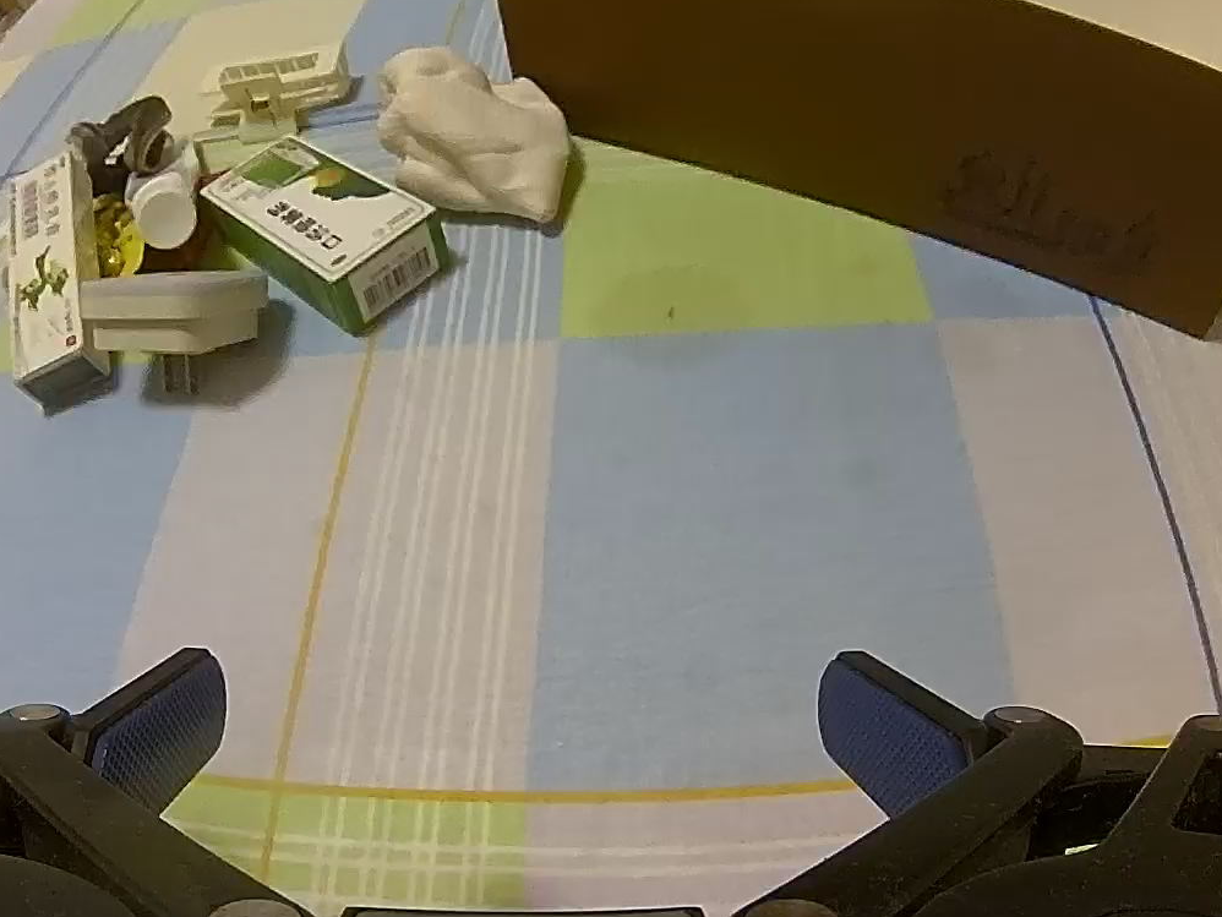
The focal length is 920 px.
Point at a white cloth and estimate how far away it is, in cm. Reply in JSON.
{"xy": [473, 142], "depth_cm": 36.9}
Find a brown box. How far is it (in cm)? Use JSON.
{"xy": [1030, 53], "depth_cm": 26.2}
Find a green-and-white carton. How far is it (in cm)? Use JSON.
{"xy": [329, 230], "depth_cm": 36.0}
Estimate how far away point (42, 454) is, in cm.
35.3
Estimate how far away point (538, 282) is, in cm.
36.9
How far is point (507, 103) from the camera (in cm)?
38.4
